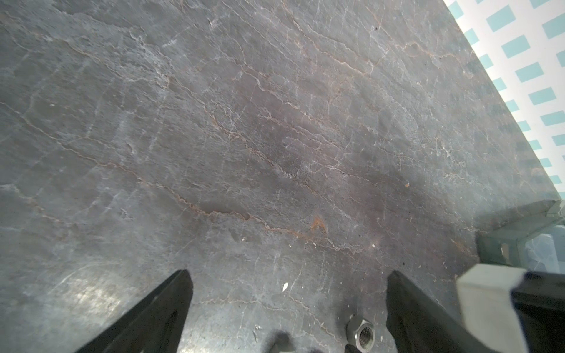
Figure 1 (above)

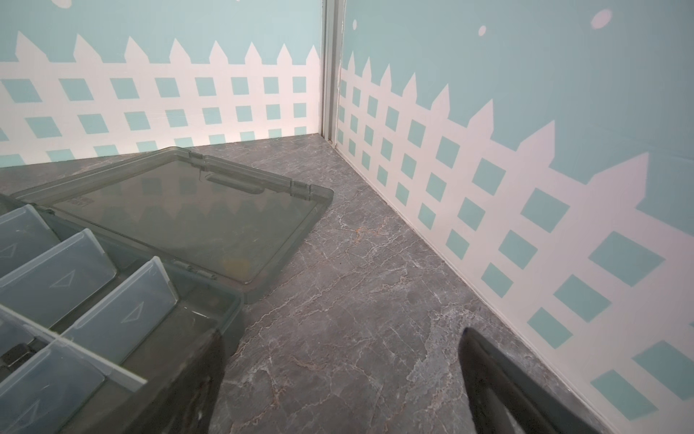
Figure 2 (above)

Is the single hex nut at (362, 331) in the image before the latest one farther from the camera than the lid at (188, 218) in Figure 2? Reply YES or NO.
NO
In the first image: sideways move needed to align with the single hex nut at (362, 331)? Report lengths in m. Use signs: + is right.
+0.073
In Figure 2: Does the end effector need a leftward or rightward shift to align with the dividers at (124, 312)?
left
